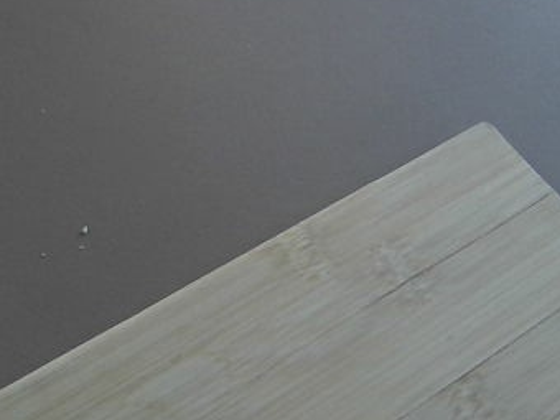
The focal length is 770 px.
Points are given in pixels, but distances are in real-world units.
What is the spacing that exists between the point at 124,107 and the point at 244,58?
51 mm

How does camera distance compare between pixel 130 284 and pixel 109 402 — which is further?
pixel 130 284

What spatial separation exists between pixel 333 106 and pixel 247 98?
1.26 inches

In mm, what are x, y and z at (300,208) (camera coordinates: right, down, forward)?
(7, -1, 263)

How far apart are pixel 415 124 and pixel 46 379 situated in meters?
0.158

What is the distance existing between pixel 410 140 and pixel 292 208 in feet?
0.175

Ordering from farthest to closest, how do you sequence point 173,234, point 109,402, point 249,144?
1. point 249,144
2. point 173,234
3. point 109,402

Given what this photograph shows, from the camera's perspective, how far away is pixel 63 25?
0.952 ft

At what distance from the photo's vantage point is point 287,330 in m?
0.225

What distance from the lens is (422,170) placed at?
10.12 inches

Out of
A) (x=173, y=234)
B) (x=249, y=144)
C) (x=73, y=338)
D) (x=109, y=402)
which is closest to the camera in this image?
(x=109, y=402)

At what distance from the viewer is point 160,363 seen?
21.6cm

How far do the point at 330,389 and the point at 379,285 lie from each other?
0.036 meters

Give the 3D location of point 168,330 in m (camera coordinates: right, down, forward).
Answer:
(-0.032, 0.035, 0.221)

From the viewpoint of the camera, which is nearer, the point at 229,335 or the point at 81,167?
the point at 229,335

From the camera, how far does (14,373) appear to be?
0.737ft

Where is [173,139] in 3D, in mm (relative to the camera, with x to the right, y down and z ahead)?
(-38, -25, 271)

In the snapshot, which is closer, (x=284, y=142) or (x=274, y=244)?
(x=274, y=244)

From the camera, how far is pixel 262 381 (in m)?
0.217

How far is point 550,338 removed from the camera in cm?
23.4

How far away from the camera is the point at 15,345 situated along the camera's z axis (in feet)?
0.751

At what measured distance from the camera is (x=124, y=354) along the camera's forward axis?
216 mm

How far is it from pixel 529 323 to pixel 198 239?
105 millimetres
